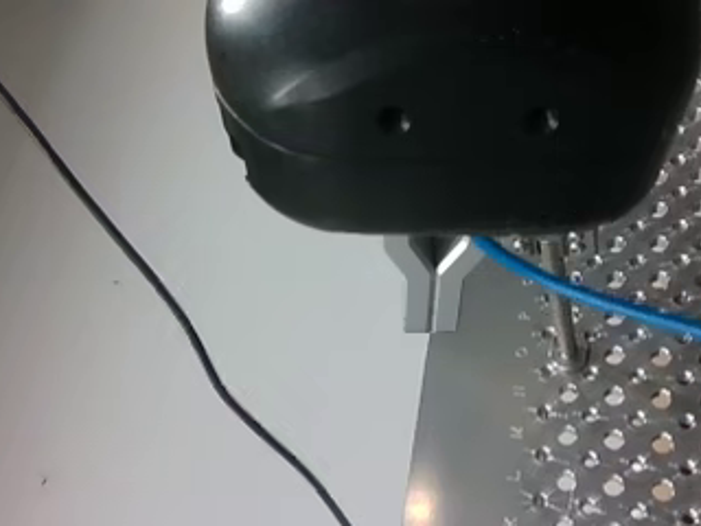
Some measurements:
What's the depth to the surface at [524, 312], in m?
~0.337 m.

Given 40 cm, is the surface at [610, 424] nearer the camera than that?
Yes.

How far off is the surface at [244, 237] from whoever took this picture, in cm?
~52.6 cm.

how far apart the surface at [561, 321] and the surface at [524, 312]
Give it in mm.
~56 mm.

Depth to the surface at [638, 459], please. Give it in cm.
~28.5 cm.

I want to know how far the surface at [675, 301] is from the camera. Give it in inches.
~12.4 in.

